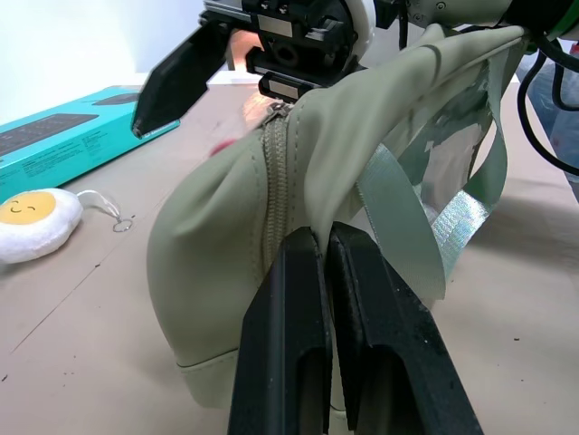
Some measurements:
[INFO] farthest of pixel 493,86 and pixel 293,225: pixel 493,86
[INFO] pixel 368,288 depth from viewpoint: 0.068 m
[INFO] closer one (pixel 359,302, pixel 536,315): pixel 359,302
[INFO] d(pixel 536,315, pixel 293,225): 0.198 m
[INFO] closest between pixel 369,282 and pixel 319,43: pixel 369,282
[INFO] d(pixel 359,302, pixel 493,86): 0.190 m
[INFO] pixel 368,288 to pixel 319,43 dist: 0.146 m
